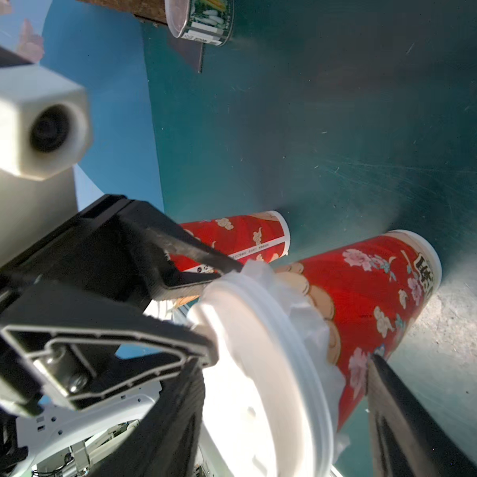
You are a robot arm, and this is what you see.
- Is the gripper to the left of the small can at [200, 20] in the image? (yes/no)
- no
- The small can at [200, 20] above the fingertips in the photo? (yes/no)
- Yes.
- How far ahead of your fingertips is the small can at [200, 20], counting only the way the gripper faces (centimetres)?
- 34.1 cm or so.
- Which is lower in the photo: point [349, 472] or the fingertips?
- In the photo, point [349, 472] appears lower than the fingertips.
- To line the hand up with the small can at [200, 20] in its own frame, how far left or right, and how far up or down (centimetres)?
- Move 10.1 cm left and 15.1 cm up.
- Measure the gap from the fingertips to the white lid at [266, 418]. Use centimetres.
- Something like 1.6 cm.
